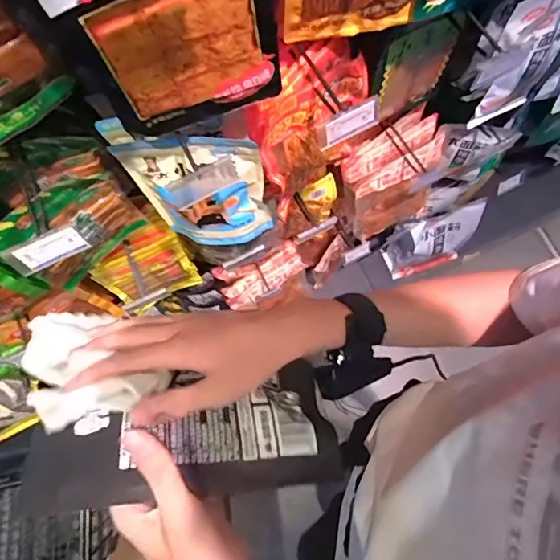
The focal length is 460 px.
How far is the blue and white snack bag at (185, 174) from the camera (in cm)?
67.6
